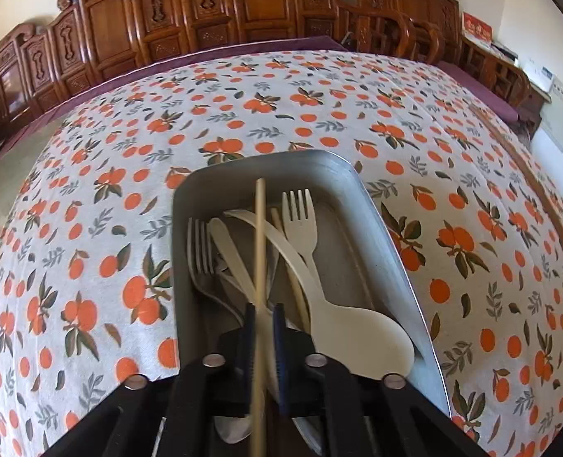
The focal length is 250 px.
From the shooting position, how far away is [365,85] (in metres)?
0.372

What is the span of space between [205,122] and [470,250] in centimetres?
33.3

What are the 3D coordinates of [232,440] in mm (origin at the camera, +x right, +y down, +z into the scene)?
(-24, 110, 96)

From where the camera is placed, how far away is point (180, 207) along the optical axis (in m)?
0.154

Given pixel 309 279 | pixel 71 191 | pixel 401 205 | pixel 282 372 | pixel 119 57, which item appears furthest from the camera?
pixel 119 57

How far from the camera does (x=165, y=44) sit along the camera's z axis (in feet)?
2.714

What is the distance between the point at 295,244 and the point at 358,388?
0.131 m

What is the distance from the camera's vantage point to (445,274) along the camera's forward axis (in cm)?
17.9

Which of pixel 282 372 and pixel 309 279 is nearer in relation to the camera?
pixel 282 372

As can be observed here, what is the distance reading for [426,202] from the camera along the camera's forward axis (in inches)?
8.75

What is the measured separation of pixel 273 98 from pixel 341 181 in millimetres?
217

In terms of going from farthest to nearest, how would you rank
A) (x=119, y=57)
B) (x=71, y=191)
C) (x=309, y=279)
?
1. (x=119, y=57)
2. (x=71, y=191)
3. (x=309, y=279)

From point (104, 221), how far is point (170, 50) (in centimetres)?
108.0

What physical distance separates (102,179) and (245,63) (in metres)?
0.363

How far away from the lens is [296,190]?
19.4cm

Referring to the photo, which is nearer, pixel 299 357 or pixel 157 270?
pixel 299 357

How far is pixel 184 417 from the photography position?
4.7 cm

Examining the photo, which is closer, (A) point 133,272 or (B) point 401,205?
(A) point 133,272

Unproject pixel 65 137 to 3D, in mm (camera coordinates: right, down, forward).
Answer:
(-408, -189, 331)

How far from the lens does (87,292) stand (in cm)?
16.7

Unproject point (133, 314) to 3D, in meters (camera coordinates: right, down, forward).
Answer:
(-0.111, 0.063, 0.159)

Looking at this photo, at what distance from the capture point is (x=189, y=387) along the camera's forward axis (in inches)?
2.34

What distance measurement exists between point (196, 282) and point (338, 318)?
9.0cm
